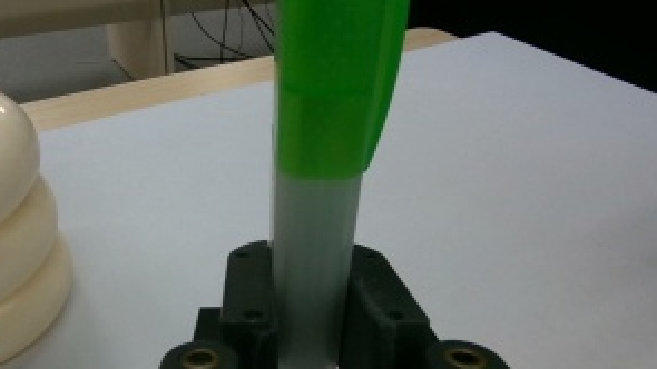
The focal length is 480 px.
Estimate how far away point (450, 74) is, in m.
0.50
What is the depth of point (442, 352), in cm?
7.3
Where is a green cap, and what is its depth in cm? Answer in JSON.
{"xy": [344, 18], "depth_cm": 6.2}
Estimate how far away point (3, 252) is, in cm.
18.0
